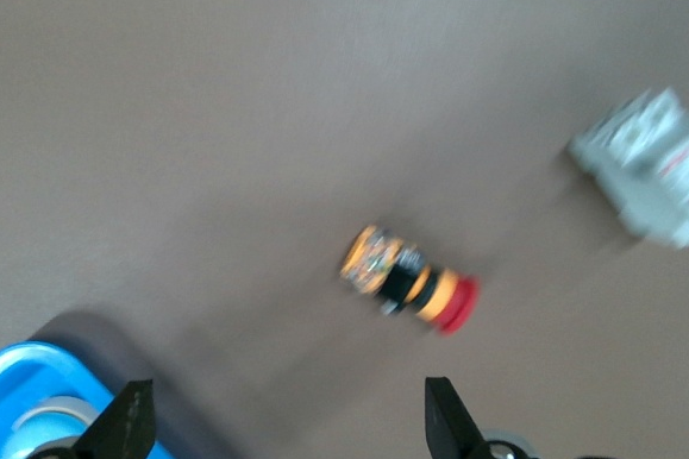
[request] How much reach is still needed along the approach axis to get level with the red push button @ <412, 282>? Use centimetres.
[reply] Looks like 10.5 cm.
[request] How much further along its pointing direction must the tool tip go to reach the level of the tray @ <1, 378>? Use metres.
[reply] Roughly 0.114 m.
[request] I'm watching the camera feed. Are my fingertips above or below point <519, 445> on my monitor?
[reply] In the picture, the fingertips are above point <519, 445>.
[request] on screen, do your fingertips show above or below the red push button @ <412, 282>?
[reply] In the image, the fingertips are below the red push button @ <412, 282>.
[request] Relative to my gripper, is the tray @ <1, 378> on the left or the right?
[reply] My answer: left.
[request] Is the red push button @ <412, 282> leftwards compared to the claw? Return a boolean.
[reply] False
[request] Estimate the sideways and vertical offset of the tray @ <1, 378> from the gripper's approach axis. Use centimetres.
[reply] You'd move 18.4 cm left and 5.2 cm down.
